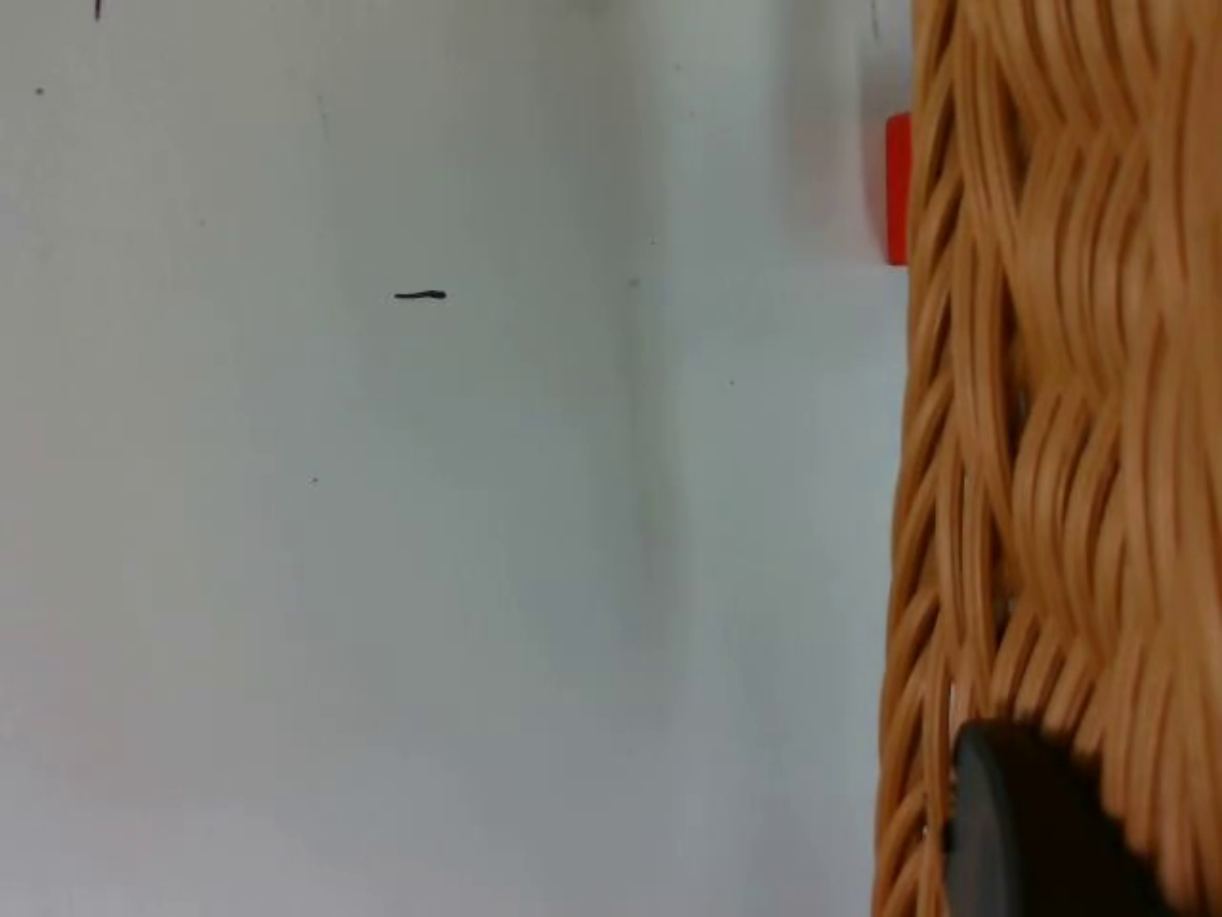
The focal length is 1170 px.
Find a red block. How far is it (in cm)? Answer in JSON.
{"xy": [898, 125], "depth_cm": 39.3}
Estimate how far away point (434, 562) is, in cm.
32.1
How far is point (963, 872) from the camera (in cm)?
11.0
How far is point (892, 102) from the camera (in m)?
0.395
